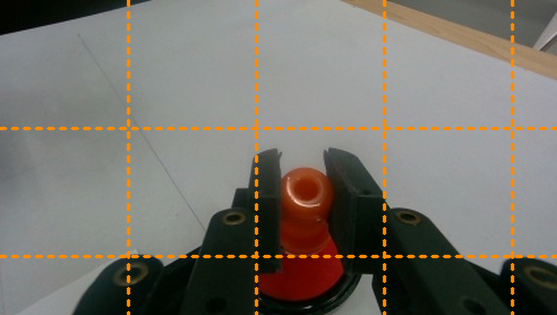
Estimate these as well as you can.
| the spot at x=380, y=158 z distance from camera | 18.3 centimeters |
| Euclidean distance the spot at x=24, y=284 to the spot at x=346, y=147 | 18.8 centimeters |
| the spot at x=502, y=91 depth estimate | 23.0 centimeters |
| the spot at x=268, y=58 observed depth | 27.3 centimeters |
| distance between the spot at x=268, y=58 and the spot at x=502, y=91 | 20.1 centimeters |
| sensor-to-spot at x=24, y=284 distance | 13.5 centimeters |
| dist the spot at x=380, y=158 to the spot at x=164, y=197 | 13.5 centimeters |
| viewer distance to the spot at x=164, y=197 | 16.7 centimeters |
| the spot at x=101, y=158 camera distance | 19.0 centimeters |
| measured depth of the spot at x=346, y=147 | 19.1 centimeters |
